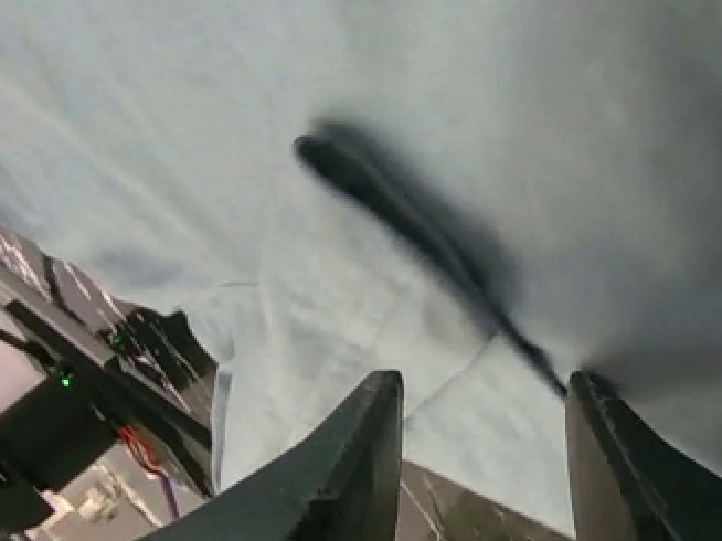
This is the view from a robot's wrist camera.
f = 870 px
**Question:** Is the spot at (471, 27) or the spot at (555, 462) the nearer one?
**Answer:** spot at (471, 27)

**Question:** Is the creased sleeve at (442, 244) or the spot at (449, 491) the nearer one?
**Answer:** creased sleeve at (442, 244)

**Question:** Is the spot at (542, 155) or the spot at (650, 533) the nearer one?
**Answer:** spot at (650, 533)

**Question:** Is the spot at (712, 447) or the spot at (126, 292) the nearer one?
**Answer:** spot at (712, 447)

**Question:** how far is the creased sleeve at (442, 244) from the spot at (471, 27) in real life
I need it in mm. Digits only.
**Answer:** 45

